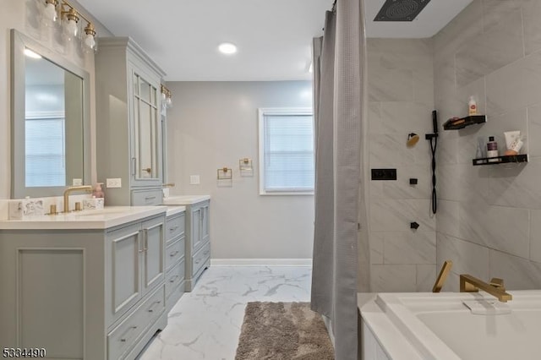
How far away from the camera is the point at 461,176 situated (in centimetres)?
209

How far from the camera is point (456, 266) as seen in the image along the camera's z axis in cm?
213

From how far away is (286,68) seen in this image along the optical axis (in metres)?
3.30

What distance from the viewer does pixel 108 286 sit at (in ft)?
4.64

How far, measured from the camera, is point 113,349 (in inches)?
56.9

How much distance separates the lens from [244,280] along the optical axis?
3129mm

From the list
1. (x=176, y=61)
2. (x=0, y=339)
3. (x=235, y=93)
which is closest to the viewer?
(x=0, y=339)

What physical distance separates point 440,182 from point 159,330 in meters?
2.55

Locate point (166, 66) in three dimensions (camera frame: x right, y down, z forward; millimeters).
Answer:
(-1235, -1356, 3244)

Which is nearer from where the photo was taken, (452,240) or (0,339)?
(0,339)

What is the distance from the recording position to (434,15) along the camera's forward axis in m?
2.09

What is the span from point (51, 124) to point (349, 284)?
2.07 m

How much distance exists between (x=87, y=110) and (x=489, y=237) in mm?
3088

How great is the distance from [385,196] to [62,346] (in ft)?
7.81

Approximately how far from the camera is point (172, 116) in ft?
12.3

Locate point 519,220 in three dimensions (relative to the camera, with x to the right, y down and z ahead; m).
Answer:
(1.48, 0.24, 1.61)

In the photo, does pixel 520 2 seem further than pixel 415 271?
No

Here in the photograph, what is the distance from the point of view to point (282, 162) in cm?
376

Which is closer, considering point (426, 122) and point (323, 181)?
point (323, 181)

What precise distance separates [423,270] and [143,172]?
2.63 m

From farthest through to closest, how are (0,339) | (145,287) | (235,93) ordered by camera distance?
(235,93), (145,287), (0,339)

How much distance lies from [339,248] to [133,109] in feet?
6.73

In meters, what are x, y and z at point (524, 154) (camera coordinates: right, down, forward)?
(1.44, -0.15, 1.55)
